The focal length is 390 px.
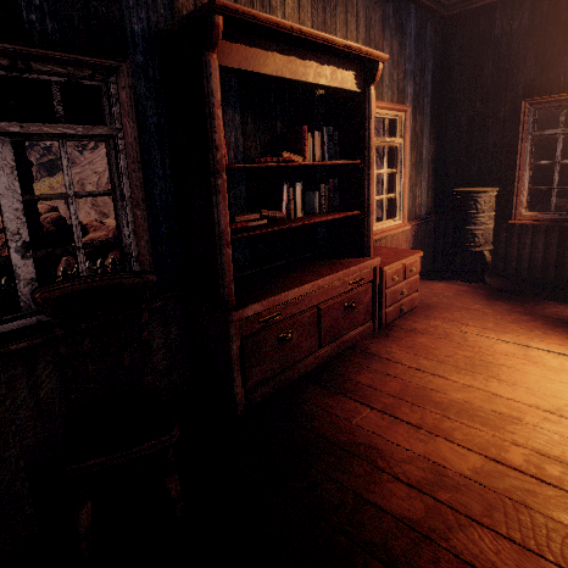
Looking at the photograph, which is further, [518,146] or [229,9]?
[518,146]

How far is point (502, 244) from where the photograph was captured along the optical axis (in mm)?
5898

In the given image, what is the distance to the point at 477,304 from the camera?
493 centimetres

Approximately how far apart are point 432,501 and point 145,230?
2.34 m

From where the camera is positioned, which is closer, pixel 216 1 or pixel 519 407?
pixel 216 1

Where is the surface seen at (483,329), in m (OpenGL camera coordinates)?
(2.04, -0.45, -4.19)

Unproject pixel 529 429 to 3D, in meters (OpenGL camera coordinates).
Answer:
(1.57, -0.93, -2.69)

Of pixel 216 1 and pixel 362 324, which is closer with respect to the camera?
pixel 216 1

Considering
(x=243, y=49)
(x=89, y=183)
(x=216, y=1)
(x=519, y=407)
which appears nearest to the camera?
(x=216, y=1)

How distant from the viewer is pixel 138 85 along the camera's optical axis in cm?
251

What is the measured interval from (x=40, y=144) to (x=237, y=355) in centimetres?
3879

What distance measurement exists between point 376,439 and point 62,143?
270 centimetres

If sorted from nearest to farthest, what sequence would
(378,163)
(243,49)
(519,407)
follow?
(243,49) → (519,407) → (378,163)

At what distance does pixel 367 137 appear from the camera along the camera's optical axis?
369cm

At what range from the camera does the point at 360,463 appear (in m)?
2.42

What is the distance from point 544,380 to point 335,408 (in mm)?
1693

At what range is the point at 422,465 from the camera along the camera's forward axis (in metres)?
2.40

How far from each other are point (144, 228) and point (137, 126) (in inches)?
27.7

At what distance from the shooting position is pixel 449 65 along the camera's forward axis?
18.9ft

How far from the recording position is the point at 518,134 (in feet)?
17.6

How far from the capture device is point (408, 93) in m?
5.27

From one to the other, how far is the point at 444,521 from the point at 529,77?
18.3 ft

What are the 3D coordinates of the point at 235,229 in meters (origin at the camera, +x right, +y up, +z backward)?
(-0.38, 0.43, -2.97)
